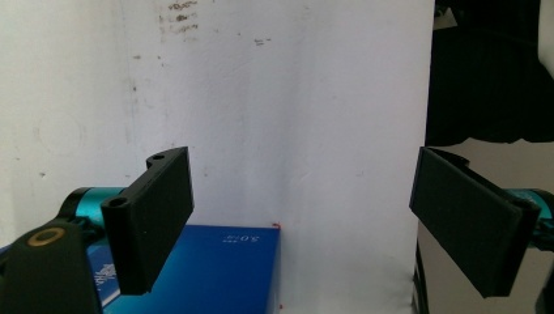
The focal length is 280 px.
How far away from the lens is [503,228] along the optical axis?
6.6 cm

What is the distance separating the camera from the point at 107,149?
0.31 meters

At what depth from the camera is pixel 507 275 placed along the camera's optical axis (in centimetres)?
6.7

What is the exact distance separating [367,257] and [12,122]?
41.6cm

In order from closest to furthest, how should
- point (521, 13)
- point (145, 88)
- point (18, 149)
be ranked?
1. point (145, 88)
2. point (18, 149)
3. point (521, 13)

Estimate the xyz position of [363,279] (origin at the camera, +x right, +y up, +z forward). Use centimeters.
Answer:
(9.5, -13.3, 30.8)

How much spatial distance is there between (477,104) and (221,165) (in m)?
0.37

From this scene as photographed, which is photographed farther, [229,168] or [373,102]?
[229,168]

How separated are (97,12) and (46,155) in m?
0.17

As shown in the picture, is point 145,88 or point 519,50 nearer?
point 145,88

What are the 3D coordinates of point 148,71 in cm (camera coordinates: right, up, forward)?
(-13.3, 8.8, 29.1)

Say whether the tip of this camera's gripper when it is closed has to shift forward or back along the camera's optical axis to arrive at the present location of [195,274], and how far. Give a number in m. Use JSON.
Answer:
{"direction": "forward", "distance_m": 0.107}

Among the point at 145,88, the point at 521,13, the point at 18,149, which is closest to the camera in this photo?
the point at 145,88

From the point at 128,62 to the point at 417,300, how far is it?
39.9 centimetres

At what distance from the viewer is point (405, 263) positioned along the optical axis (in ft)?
0.99

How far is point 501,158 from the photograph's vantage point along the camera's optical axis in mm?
838

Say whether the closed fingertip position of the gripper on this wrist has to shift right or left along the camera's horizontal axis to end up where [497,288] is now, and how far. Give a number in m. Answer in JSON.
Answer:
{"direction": "right", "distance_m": 0.044}

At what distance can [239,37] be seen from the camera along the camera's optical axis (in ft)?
0.92

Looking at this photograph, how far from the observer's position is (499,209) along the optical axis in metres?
0.07

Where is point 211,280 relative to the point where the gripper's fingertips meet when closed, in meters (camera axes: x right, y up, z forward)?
(-0.059, -0.085, 0.099)

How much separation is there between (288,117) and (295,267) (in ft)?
0.54

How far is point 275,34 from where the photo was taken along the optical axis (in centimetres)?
27.7

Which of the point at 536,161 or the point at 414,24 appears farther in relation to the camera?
the point at 536,161

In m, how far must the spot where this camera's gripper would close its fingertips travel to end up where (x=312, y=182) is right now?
0.19

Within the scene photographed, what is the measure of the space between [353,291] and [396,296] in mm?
47

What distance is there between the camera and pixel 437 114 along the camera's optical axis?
16.50 inches

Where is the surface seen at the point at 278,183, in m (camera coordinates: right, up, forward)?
(0.002, -0.028, 0.299)
